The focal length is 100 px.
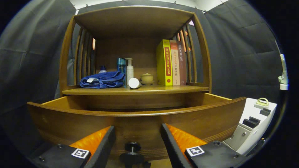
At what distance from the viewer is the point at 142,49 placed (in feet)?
2.239

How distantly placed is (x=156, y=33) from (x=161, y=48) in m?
0.177

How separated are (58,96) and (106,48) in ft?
2.246

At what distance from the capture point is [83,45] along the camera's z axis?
43.5cm

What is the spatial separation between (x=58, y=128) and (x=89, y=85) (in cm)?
29.8

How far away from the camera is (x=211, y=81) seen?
0.347 meters

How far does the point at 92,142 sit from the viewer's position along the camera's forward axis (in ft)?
0.286

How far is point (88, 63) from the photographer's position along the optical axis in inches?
20.62

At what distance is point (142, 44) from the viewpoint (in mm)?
682

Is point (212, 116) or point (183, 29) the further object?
point (183, 29)

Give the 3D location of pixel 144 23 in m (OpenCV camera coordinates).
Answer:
(-0.014, -0.383, 0.480)

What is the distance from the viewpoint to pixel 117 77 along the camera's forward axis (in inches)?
18.90

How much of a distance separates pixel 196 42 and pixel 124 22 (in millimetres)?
943

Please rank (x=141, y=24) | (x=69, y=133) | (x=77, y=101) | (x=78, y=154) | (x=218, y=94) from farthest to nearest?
1. (x=218, y=94)
2. (x=141, y=24)
3. (x=77, y=101)
4. (x=69, y=133)
5. (x=78, y=154)

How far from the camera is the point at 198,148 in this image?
70mm

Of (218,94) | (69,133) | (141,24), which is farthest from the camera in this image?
(218,94)

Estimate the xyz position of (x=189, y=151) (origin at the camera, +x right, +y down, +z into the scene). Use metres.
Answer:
(0.039, 0.068, 0.067)

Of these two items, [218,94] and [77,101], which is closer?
[77,101]

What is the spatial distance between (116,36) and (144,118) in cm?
67.8

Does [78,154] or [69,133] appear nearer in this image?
[78,154]

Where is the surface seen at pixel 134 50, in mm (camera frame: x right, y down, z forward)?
(-99, -262, 676)

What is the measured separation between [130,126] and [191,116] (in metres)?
0.103

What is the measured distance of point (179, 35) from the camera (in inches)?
23.93
